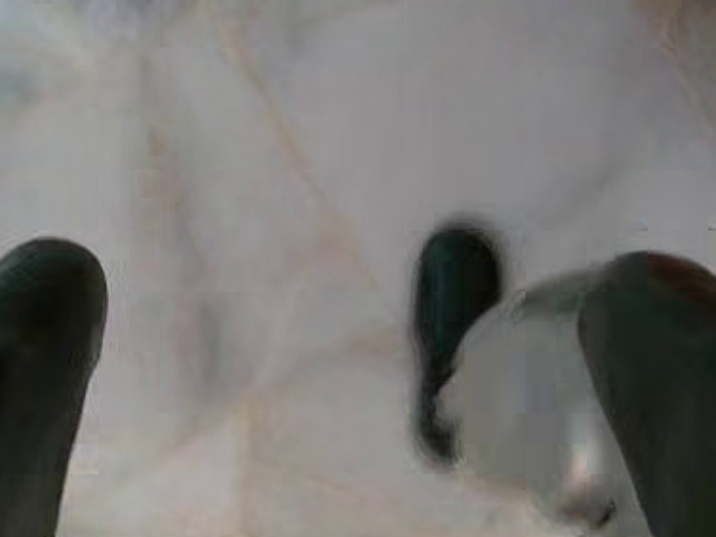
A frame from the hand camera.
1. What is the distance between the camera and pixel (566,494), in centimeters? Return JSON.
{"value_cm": 23.2}
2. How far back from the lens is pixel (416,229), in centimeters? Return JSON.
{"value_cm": 61.1}
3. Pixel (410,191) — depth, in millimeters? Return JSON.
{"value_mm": 609}
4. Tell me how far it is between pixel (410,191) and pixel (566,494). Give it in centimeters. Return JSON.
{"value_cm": 39.8}
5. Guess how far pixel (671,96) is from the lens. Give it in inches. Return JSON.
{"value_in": 24.4}
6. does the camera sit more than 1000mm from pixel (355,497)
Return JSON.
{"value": false}
